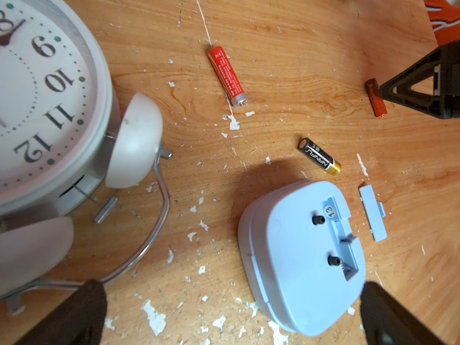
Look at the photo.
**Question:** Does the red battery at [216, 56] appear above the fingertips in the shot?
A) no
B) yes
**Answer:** B) yes

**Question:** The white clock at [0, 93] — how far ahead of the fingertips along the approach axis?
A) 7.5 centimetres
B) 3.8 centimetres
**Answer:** B) 3.8 centimetres

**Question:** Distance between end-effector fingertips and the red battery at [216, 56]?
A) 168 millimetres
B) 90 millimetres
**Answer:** A) 168 millimetres

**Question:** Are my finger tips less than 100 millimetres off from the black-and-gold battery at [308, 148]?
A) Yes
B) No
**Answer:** B) No

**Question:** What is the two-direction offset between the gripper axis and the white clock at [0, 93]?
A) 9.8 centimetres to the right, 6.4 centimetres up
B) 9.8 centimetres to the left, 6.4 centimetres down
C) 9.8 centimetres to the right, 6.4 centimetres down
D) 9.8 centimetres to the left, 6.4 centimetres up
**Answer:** D) 9.8 centimetres to the left, 6.4 centimetres up

